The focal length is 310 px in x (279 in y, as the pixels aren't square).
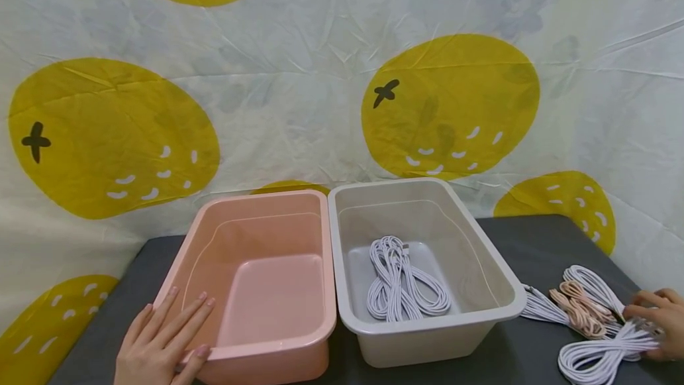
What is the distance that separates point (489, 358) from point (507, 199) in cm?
39.9

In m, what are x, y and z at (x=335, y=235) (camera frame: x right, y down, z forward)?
(-0.010, 0.074, 0.480)

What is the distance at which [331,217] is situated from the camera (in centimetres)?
52.1

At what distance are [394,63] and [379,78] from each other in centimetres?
3.7

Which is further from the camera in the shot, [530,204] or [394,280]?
[530,204]

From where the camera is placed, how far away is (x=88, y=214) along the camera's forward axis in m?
0.627

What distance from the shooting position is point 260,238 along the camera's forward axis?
655mm

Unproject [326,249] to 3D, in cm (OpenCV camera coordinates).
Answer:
(-2.2, 9.2, 45.4)

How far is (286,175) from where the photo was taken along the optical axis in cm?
69.8

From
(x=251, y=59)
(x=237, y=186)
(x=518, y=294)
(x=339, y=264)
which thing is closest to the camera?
(x=518, y=294)

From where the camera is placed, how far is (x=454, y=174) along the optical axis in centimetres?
68.4

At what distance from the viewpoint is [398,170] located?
0.683 metres

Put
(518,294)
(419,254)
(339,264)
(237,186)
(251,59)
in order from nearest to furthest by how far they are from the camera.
(518,294) < (339,264) < (251,59) < (419,254) < (237,186)

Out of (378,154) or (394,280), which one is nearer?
(394,280)

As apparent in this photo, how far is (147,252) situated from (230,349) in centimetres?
55.4

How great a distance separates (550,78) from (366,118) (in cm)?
33.1

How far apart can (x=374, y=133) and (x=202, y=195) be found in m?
0.418

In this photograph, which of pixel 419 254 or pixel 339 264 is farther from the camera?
pixel 419 254

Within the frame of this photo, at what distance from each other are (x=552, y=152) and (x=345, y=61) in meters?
0.468

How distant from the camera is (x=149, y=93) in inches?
22.04

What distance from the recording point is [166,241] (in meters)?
0.791

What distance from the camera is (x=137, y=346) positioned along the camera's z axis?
33.4cm

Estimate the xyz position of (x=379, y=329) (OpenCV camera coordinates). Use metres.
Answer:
(0.042, 0.172, 0.349)
